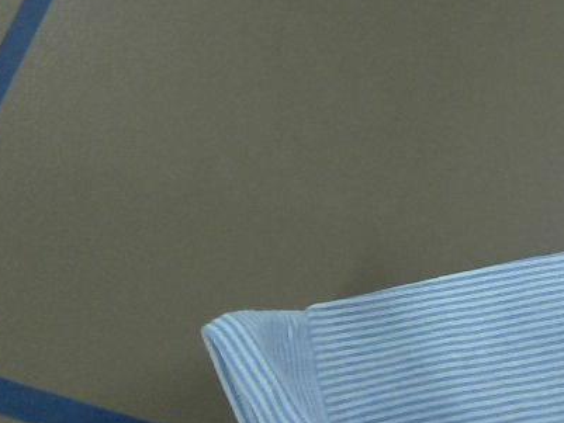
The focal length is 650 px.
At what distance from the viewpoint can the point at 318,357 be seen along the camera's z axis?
20.4 cm

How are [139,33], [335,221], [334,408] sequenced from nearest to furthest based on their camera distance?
[334,408], [335,221], [139,33]

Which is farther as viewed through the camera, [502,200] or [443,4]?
[443,4]

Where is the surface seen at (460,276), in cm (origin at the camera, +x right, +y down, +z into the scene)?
(5.9, 2.1, 21.3)

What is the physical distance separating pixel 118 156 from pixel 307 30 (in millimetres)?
84

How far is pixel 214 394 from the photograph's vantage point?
0.204m

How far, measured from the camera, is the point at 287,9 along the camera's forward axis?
0.249m

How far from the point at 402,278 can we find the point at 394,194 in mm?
30

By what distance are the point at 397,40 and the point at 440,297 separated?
0.323 ft

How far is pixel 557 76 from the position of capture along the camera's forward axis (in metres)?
0.238

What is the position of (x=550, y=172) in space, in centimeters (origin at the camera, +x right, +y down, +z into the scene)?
(9.5, -1.4, 22.6)

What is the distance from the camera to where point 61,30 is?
0.247m

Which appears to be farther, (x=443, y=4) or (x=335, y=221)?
(x=443, y=4)

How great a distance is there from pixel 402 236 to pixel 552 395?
0.068 metres

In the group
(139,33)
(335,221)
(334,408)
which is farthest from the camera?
(139,33)

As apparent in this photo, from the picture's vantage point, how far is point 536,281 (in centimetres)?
21.2

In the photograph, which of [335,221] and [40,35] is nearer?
[335,221]

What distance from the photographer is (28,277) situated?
0.218 metres

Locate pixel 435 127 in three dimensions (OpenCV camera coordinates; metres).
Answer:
(0.055, -0.030, 0.232)

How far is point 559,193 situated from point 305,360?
4.16 inches

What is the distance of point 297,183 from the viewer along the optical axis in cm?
22.6

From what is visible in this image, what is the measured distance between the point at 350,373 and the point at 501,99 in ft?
0.372

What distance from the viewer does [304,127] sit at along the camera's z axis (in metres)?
0.233
